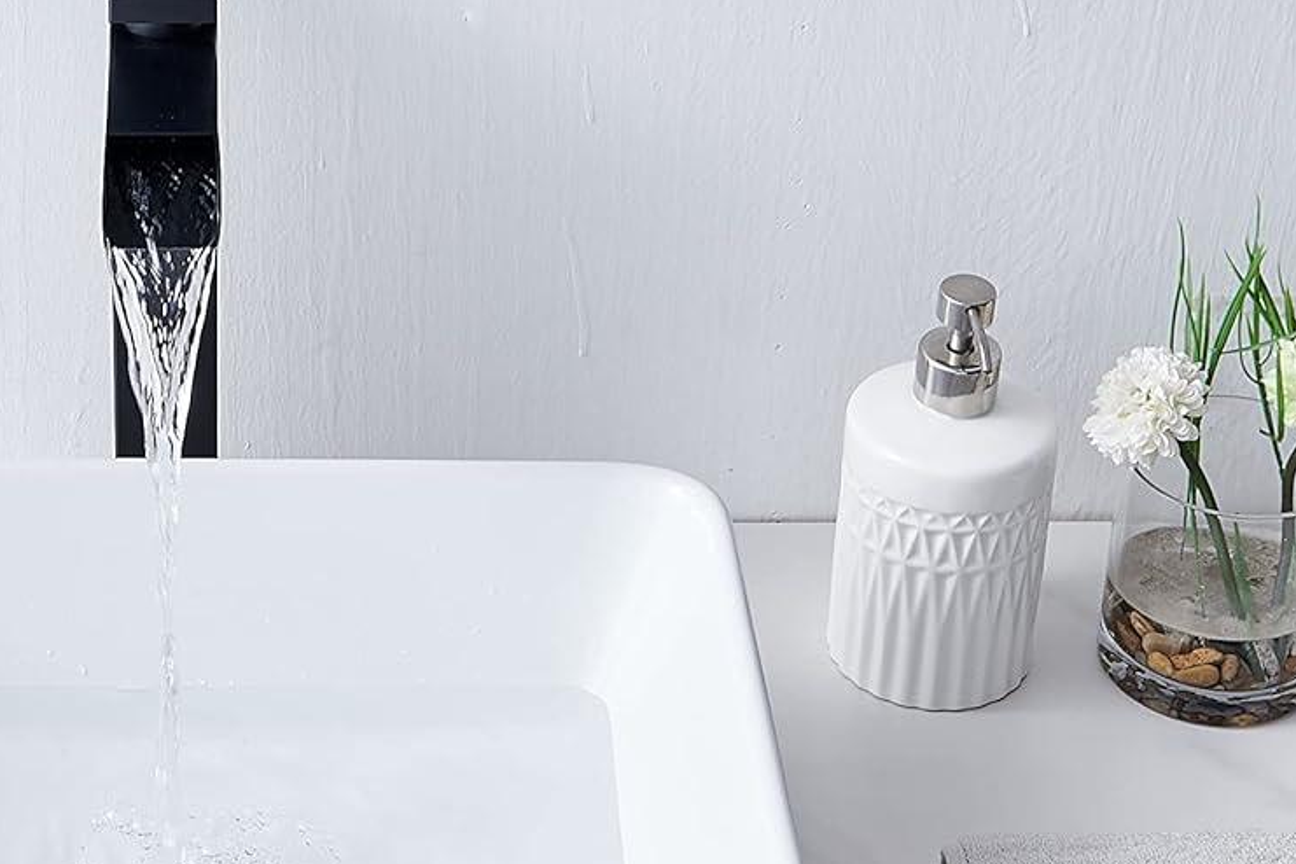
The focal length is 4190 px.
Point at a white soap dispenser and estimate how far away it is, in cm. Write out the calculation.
Location: (940, 520)
Opposite edges: (924, 707), (966, 278)
Size in pixels = √((966 − 924)² + (707 − 278)²) = 431 px
True size ≈ 17.0 cm
Distance = focal length × true size ÷ size in pixels = 4190 × 17.0 ÷ 431 = 165.3 cm
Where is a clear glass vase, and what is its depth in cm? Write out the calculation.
Location: (1226, 571)
Opposite edges: (1184, 721), (1263, 406)
Size in pixels = √((1263 − 1184)² + (721 − 406)²) = 325 px
True size ≈ 13.0 cm
Distance = focal length × true size ÷ size in pixels = 4190 × 13.0 ÷ 325 = 167.6 cm
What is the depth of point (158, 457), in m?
1.612
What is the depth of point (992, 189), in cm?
171.5
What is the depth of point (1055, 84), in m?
1.693
